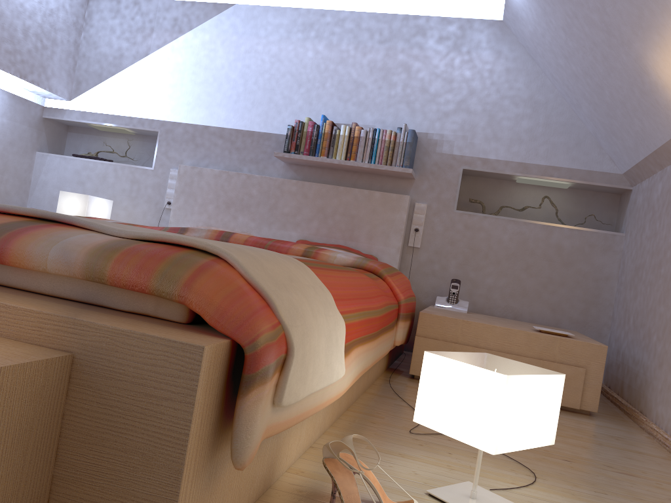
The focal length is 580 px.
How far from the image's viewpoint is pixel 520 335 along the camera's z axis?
2.72 m

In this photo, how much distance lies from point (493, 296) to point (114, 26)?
341 cm

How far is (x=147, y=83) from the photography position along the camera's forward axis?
4.31 meters

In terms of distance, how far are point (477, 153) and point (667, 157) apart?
116 centimetres

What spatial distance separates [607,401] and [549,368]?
0.70m

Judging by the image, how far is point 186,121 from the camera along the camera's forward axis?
4.22 m

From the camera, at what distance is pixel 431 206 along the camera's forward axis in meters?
3.78

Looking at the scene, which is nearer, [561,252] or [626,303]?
[626,303]

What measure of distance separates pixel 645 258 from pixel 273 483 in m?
2.49

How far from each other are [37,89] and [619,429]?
4263 millimetres

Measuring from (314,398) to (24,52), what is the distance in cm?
379

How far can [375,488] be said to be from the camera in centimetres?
125

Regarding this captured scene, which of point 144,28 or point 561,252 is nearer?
point 561,252

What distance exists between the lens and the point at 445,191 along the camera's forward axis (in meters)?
3.76

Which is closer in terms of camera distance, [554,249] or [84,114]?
[554,249]

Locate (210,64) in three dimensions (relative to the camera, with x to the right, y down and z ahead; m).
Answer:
(-0.91, -1.35, 4.20)

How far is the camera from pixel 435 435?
6.18 ft

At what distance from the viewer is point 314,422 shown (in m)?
1.58

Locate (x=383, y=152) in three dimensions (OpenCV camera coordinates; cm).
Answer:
(30, -63, 368)

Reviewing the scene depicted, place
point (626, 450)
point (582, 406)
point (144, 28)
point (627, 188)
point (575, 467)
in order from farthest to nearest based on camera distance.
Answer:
point (144, 28) → point (627, 188) → point (582, 406) → point (626, 450) → point (575, 467)

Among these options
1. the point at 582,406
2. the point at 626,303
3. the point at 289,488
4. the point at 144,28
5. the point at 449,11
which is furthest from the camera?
the point at 144,28

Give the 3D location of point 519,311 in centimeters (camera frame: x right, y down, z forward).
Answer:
(115, 37, 362)

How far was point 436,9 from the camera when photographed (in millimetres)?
3838
